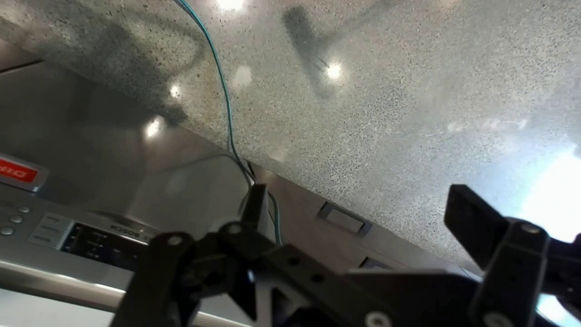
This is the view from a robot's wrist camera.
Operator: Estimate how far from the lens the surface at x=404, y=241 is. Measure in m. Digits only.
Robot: 1.350
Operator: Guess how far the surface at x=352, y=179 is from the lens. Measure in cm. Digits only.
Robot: 135.2
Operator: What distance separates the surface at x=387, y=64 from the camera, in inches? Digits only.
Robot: 47.3
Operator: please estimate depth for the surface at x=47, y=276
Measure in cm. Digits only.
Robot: 30.8
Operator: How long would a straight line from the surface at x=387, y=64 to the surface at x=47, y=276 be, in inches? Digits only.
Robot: 45.6
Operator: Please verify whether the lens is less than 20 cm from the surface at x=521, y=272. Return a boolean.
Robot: True
